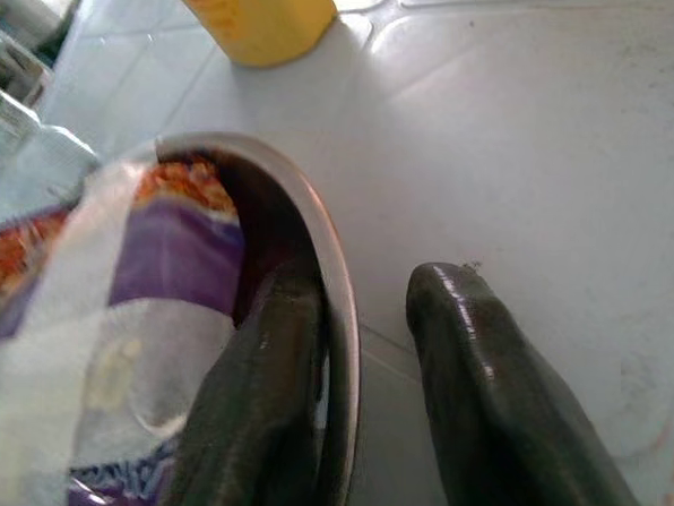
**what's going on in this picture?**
two dark gripper fingers straddle the rim of a round metal container holding purple and white packaging, on a pale surface with something yellow near the top.

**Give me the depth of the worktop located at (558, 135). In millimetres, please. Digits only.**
113

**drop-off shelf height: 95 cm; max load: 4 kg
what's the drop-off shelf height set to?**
95 cm

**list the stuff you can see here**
metal container, purple and white packaging, yellow object, dark gripper fingers, pale surface, some clear items

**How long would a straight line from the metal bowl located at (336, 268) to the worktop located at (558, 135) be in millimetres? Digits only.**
67

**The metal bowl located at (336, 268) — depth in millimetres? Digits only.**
91

